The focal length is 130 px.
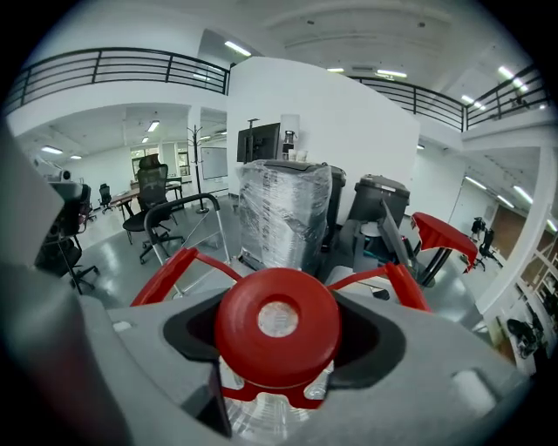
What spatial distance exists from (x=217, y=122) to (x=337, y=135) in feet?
13.873

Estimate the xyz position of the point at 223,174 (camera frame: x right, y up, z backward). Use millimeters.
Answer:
(-1709, 1648, -3723)

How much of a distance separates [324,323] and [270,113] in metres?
3.080

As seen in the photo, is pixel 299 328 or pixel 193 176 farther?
pixel 193 176

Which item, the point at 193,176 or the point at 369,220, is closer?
the point at 369,220

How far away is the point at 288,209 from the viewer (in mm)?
819

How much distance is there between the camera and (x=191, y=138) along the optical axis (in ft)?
7.626

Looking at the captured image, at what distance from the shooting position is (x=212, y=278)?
0.989m

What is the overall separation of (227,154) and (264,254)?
129.99 inches

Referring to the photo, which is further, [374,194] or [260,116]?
[260,116]

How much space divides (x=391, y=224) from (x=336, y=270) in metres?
0.405

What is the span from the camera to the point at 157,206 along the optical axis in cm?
57.7

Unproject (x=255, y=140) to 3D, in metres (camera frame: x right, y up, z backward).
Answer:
(-0.434, 1.586, -2.110)

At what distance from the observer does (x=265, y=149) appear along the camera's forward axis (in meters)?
2.079

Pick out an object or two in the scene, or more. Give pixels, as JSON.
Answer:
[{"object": "red cap", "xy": [277, 323]}, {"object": "red carry handle", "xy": [170, 270]}]

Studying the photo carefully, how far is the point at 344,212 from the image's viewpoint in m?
2.096

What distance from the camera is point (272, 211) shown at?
2.834 ft

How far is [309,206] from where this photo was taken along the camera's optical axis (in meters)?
0.807
